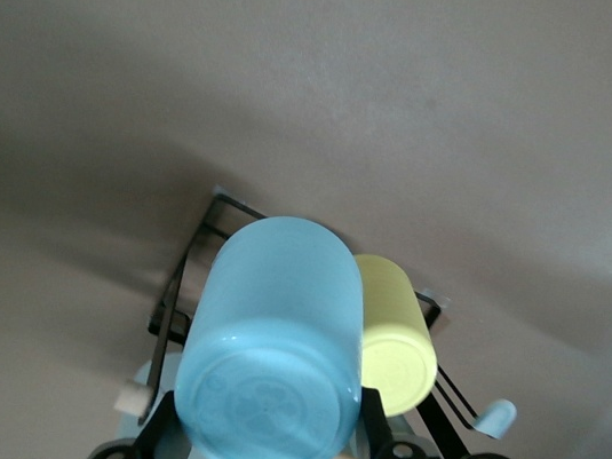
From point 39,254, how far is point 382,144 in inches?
11.18

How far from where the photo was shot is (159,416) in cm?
13.5

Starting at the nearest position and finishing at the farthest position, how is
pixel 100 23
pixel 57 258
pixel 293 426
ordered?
pixel 293 426, pixel 100 23, pixel 57 258

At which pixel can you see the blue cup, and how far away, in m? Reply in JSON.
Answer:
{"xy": [275, 340], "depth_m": 0.126}

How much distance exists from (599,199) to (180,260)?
0.383 m

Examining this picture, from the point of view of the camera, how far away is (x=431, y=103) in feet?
1.165

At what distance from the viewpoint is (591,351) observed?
1.559ft

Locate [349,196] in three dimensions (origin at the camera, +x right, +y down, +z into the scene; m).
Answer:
(0.036, -0.027, 0.369)

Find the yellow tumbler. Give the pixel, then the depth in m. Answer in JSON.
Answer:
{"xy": [395, 346], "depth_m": 0.240}

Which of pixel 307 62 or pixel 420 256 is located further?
pixel 420 256

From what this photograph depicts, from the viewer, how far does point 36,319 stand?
0.358m

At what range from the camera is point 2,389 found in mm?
373

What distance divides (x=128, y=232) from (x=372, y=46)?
235 mm

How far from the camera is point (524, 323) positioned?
1.465 ft

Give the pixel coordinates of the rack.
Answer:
(177,294)

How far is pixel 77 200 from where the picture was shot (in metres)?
0.333

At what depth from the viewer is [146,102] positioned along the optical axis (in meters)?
0.319

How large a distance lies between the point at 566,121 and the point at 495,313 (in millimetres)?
186

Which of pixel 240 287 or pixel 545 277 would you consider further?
pixel 545 277

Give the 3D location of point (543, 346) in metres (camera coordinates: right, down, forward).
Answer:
(0.249, 0.122, 0.461)
